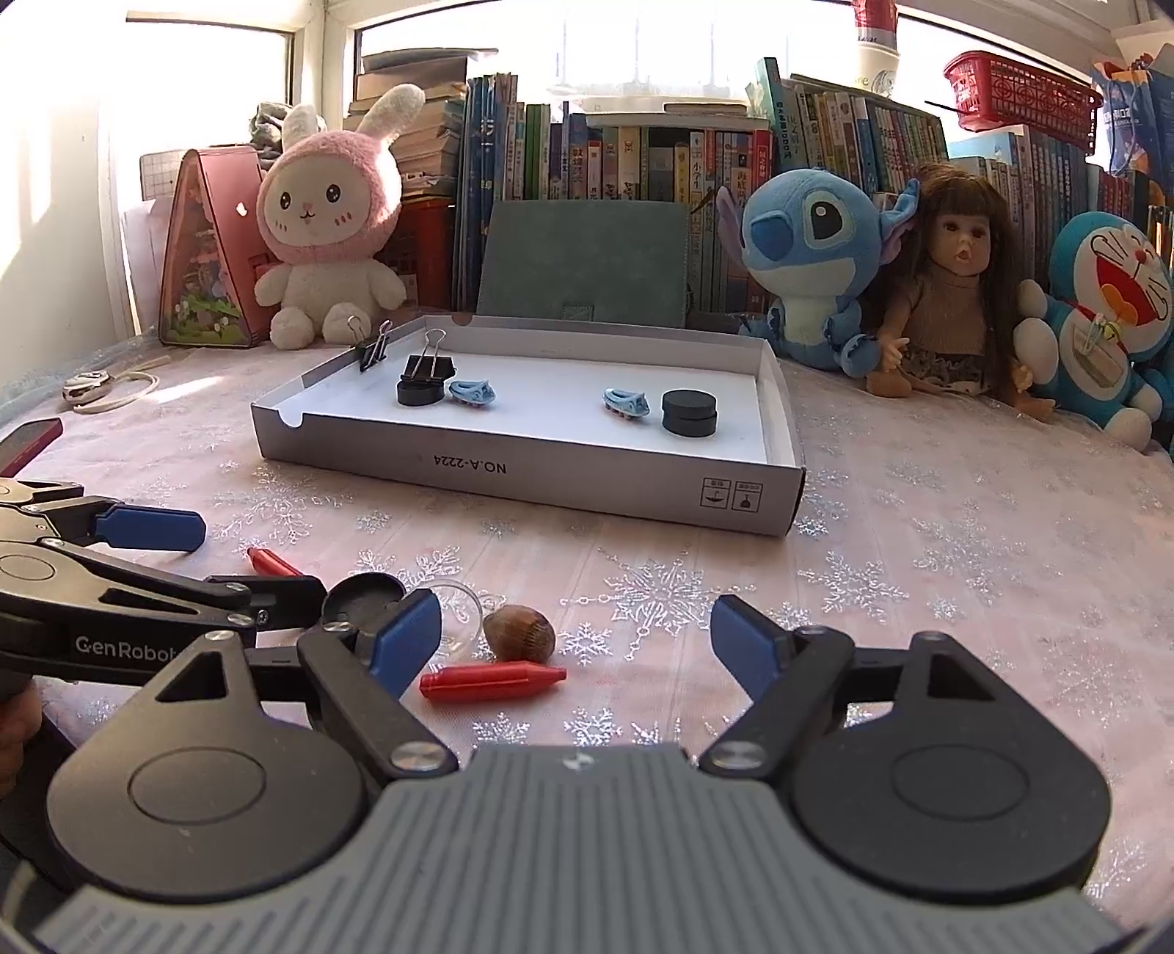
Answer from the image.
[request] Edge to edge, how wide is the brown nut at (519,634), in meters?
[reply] Around 0.022 meters, I'd say.
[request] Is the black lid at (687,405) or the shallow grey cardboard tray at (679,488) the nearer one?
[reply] That's the shallow grey cardboard tray.
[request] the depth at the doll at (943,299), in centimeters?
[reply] The camera is 40.8 centimeters from the doll at (943,299).
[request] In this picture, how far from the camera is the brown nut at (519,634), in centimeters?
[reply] I'd say 16.3 centimeters.
